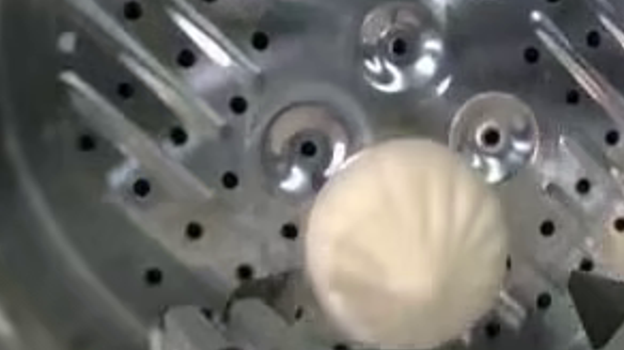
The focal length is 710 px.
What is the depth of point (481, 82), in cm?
28.2
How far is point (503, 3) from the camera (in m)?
0.28
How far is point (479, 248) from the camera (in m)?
0.25
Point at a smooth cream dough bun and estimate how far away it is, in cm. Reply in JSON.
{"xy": [404, 237], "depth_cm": 24.5}
